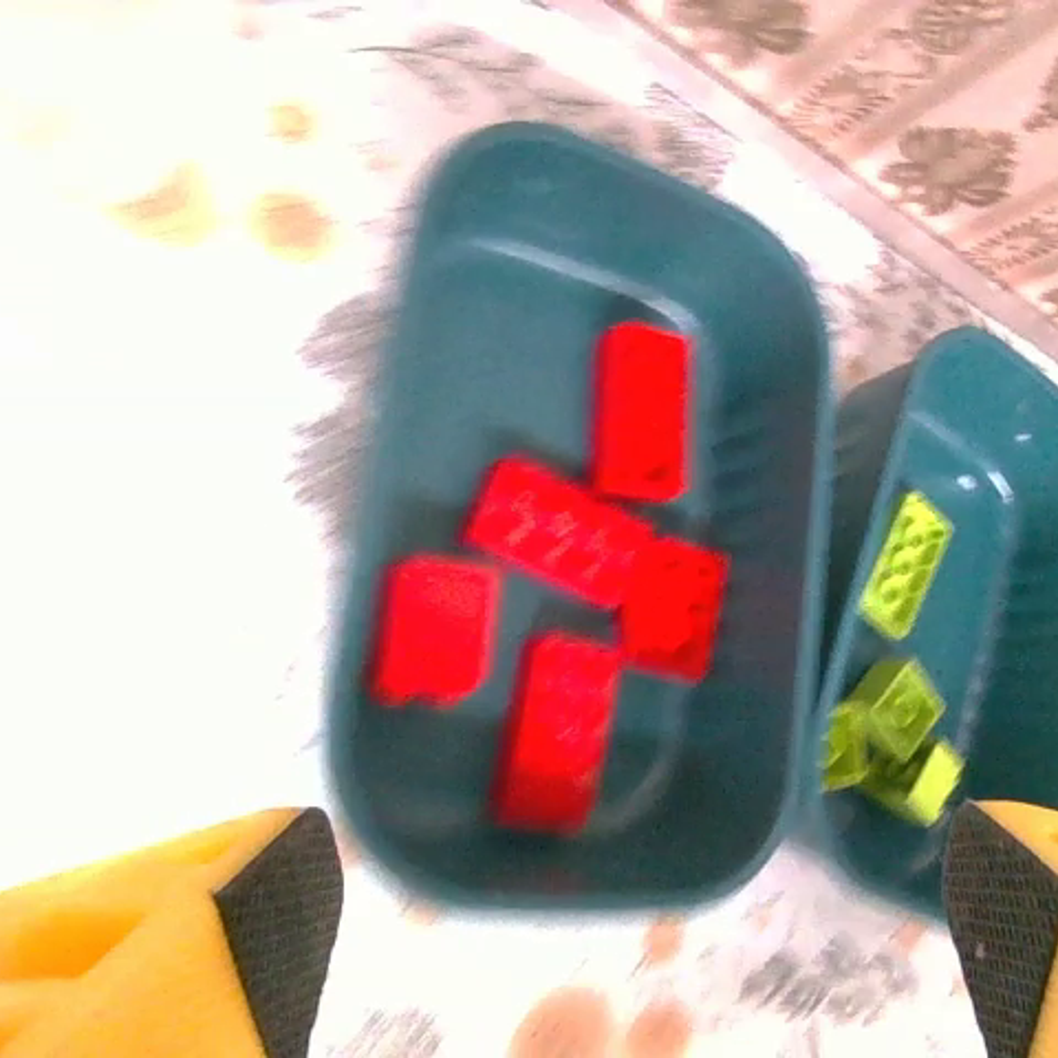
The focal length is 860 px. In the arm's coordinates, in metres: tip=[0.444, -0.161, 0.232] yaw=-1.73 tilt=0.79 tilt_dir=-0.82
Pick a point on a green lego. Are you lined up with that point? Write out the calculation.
Green lego: pixel (918, 538)
Going straight down, the gripper lands at: (330, 735)
Offset right in the picture ~ 0.280 m
Offset up in the picture ~ 0.072 m
Picture right, in the arm's axes = (cos(yaw), sin(yaw)) = (cos(-1.73), sin(-1.73)) = (-0.159, -0.987)
Picture up, in the arm's axes = (-sin(yaw), cos(yaw)) = (0.987, -0.159)
Move = offset right * picture right + offset up * picture up = 0.280 * (-0.159, -0.987) + 0.072 * (0.987, -0.159) = (0.027, -0.288) m
Goal = tip + move = (0.444, -0.161) + (0.027, -0.288) = (0.471, -0.449) m
Length of the move = sqrt(0.027**2 + (-0.288)**2) = 0.289 m
Lined up (within 0.02 m)? 0.289 >= 0.02, so no
